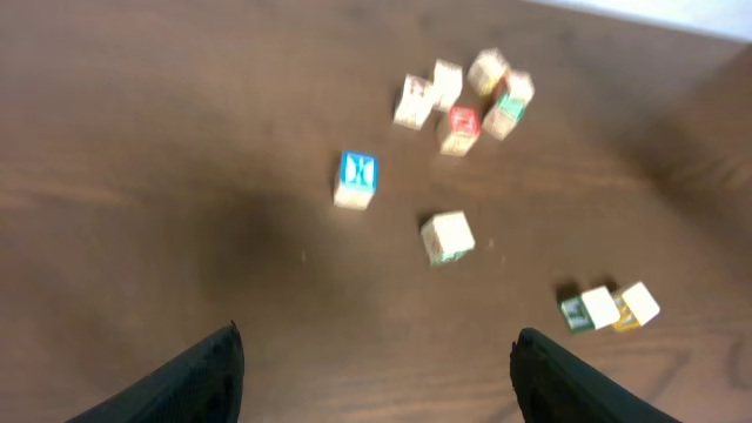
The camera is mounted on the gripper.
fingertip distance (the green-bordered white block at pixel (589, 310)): 29 centimetres
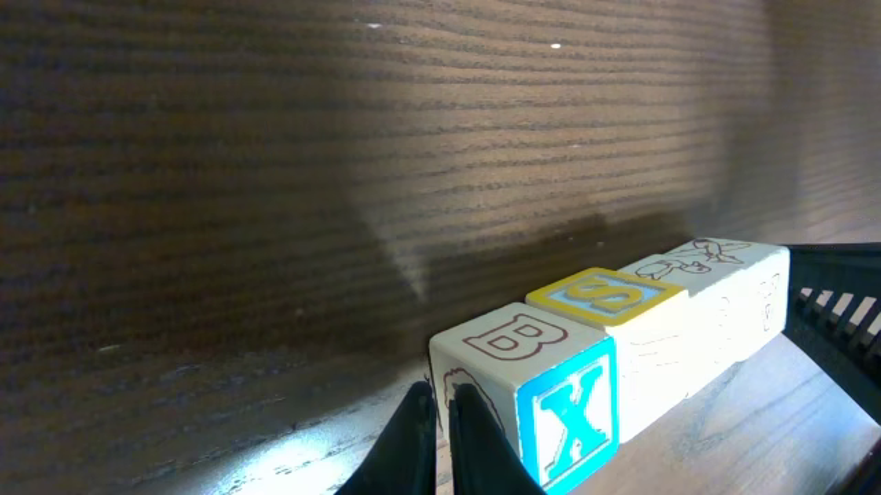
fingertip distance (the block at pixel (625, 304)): 5 centimetres
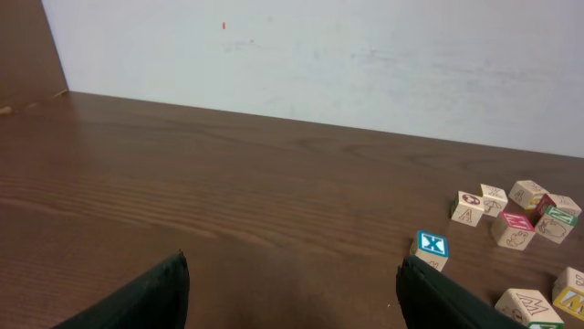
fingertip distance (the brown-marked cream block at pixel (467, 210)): 35 centimetres
